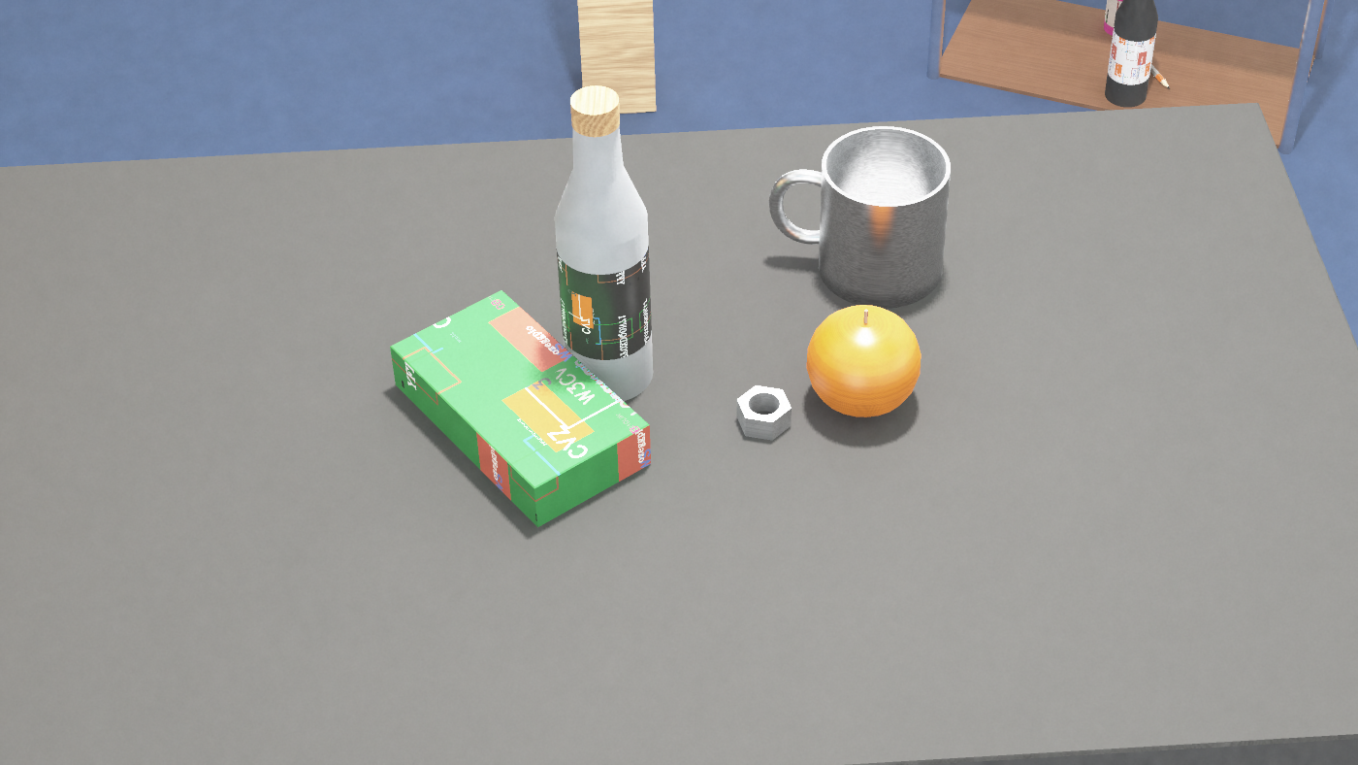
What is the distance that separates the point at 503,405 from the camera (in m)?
1.478

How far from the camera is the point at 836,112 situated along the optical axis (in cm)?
329.7

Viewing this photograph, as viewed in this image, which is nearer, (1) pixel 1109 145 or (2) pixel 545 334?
(2) pixel 545 334

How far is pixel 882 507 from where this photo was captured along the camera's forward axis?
1457 mm

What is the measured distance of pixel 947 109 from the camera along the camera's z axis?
329.7cm

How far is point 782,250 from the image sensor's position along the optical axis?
1.642 meters

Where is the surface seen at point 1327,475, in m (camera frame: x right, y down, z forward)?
(0.421, 0.060, 1.470)

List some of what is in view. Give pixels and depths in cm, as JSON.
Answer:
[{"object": "bottle", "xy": [604, 252], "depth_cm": 143.9}, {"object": "mug", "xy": [872, 234], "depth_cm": 155.0}]

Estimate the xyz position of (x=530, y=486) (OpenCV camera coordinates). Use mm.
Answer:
(-94, 66, 1428)

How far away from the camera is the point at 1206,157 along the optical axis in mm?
1711

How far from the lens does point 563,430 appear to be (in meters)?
1.460

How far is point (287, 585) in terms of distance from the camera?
4.651 ft

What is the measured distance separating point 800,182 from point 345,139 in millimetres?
1797

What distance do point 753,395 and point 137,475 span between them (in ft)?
1.344

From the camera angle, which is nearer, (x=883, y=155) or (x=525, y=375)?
(x=525, y=375)

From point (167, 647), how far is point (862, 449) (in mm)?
463

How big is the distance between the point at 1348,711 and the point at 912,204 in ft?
1.446

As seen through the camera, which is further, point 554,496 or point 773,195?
point 773,195
